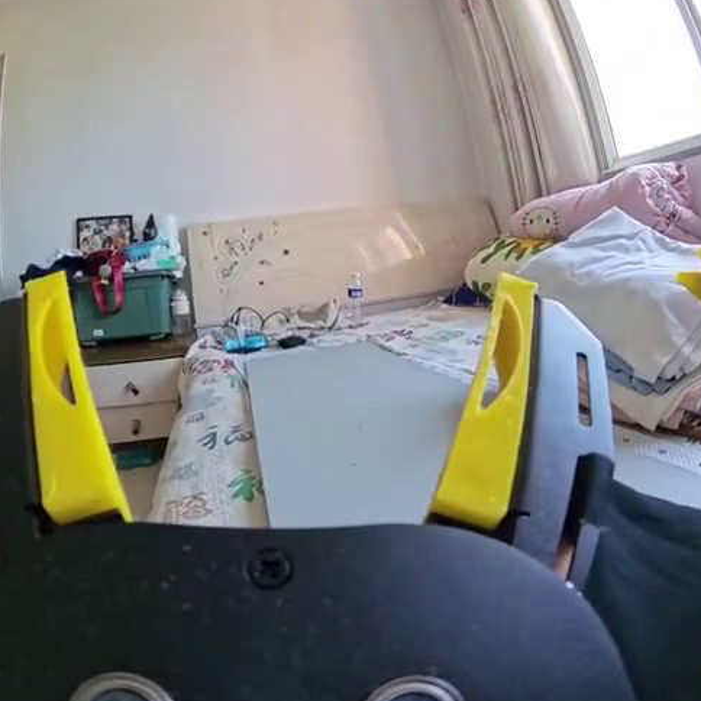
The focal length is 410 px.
From where this photo was taken, how far away is the spot at pixel [397, 215]? Round it.
=> roughly 8 feet
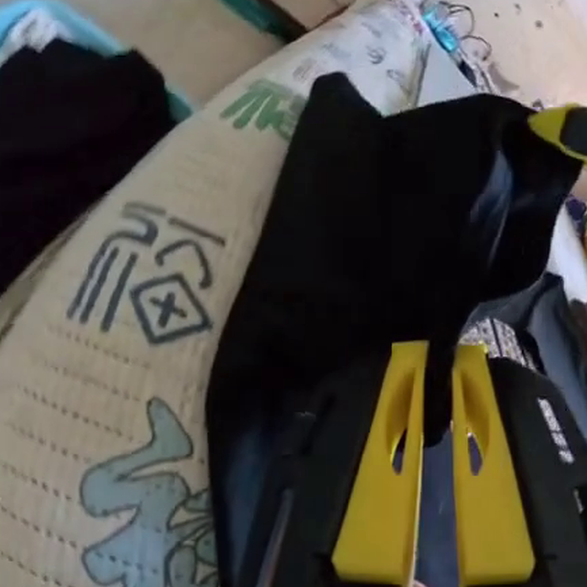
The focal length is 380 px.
From where this photo was taken, how far away is the spot at pixel [583, 48]? Round it.
=> roughly 5 feet
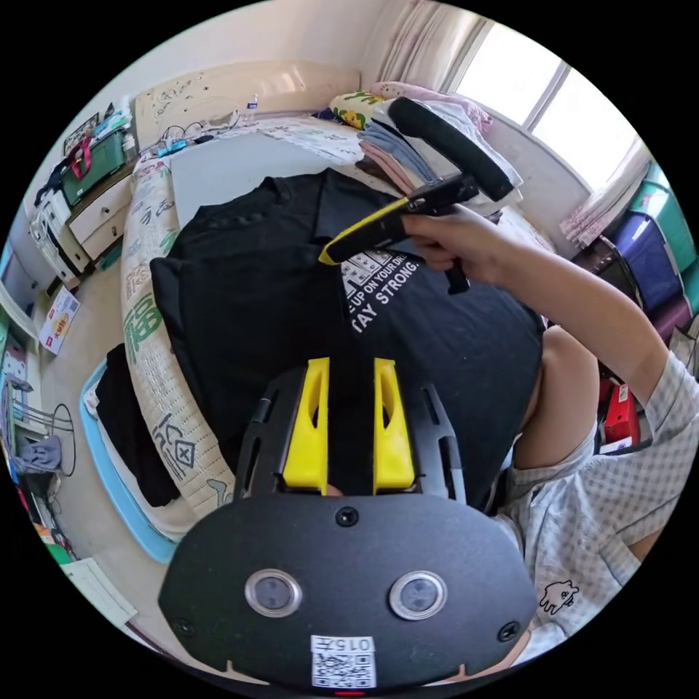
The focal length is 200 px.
From where this photo was taken, how far away is the spot at pixel [205, 210]? Round it.
=> roughly 1 foot
